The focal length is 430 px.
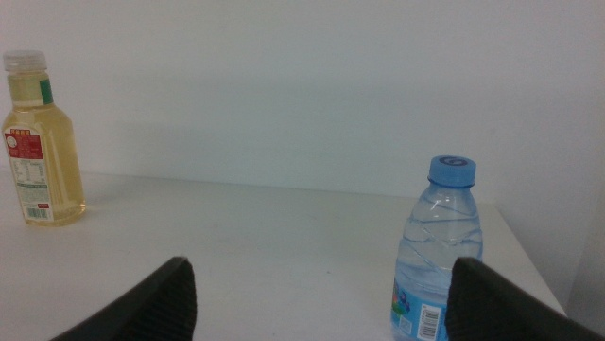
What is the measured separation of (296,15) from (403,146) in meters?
0.239

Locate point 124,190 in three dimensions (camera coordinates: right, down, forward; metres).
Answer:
(-0.260, 0.030, 0.628)

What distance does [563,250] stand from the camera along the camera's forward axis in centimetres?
65.5

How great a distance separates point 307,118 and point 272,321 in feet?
1.076

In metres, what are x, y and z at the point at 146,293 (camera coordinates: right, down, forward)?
(-0.033, 0.026, 0.092)

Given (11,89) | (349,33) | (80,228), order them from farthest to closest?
(349,33)
(80,228)
(11,89)

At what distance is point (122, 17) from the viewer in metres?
0.614

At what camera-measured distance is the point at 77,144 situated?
69.9 cm

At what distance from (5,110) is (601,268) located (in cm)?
94.0

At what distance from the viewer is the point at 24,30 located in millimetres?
640

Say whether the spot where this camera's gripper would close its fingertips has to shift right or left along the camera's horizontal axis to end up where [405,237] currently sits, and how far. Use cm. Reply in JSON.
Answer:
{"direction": "right", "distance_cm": 7.5}

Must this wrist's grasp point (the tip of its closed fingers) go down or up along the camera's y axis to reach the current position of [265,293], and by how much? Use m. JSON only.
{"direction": "down", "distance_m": 0.090}

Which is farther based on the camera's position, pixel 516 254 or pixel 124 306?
pixel 516 254

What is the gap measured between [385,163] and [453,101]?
129 mm

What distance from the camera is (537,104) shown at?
584mm

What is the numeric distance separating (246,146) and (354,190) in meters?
0.183

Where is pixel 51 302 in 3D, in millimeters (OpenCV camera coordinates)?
(-230, 121, 394)

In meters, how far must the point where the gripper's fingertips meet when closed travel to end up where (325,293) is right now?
0.322

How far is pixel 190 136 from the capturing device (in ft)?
2.193

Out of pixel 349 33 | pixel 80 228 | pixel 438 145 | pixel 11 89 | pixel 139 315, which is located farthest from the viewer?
pixel 438 145

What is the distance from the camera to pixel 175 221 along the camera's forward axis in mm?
551

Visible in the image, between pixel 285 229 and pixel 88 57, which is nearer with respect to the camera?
pixel 285 229

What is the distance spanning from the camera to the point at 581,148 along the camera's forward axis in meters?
0.597

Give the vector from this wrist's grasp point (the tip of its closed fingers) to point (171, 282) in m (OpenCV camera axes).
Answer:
(-0.037, -0.006, -0.020)

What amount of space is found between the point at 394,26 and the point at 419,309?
38.6 cm

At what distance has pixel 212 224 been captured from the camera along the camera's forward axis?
0.550 m

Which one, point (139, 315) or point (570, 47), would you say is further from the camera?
point (570, 47)
